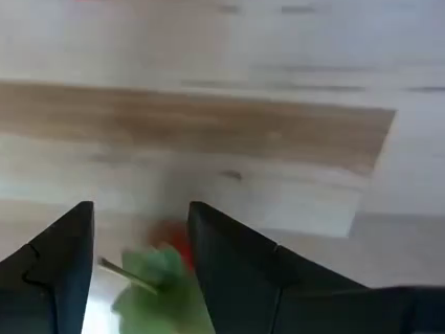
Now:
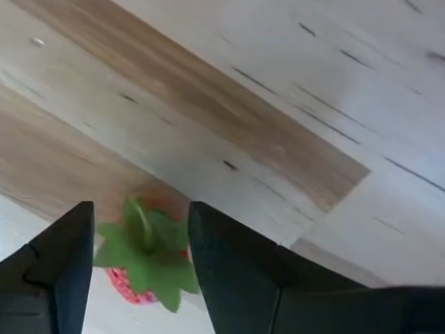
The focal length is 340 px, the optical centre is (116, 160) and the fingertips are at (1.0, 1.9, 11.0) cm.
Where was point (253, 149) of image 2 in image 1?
[249, 148]
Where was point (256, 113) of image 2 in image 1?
[229, 114]
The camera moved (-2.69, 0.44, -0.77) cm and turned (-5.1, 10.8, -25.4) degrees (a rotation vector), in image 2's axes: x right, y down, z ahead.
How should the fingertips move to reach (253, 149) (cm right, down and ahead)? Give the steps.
Same point in image 1: (249, 148)
Lens distortion: small
Corrected for the turn = (249, 148) rotated by (5.1, -10.8, 25.4) degrees = (181, 162)
Shift in x = 181 − 253 = -72 px
Pixels from centre = 181 − 116 = 65 px
Depth = (focal length × move right − pixels from centre × move ahead) ÷ shift = (340 × (-2.69) − 65 × (-0.77)) ÷ (-72) = (-914.6 − (-50.05)) ÷ (-72) = -864.55 ÷ (-72) = 12.0 cm
Right of the camera = (x − centre x) × depth ÷ focal length = (253 − 116) × 12.0 ÷ 340 = 4.8 cm
Down from the camera = (y − centre y) × depth ÷ focal length = (149 − 160) × 12.0 ÷ 340 = -0.4 cm
From the fingertips = (right, down, depth) − fingertips = (4.8, -0.4, 12.0) − (1.0, 1.9, 11.0) = (3.8, -2.3, 1.0) cm
Would the fingertips close on that exact spot? no
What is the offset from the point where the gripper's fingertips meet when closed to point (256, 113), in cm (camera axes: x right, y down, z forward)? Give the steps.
Same point in image 1: (229, 114)
Lens distortion: small
Corrected for the turn = (229, 114) rotated by (5.1, -10.8, 25.4) degrees = (179, 124)
Shift in x = 179 − 256 = -77 px
Pixels from centre = 179 − 116 = 63 px
Depth = (focal length × move right − pixels from centre × move ahead) ÷ shift = (340 × (-2.69) − 63 × (-0.77)) ÷ (-77) = (-914.6 − (-48.51)) ÷ (-77) = -866.09 ÷ (-77) = 11.2 cm
Right of the camera = (x − centre x) × depth ÷ focal length = (256 − 116) × 11.2 ÷ 340 = 4.6 cm
Down from the camera = (y − centre y) × depth ÷ focal length = (113 − 160) × 11.2 ÷ 340 = -1.5 cm
From the fingertips = (right, down, depth) − fingertips = (4.6, -1.5, 11.2) − (1.0, 1.9, 11.0) = (3.6, -3.4, 0.2) cm
Would the fingertips close on that exact spot? no
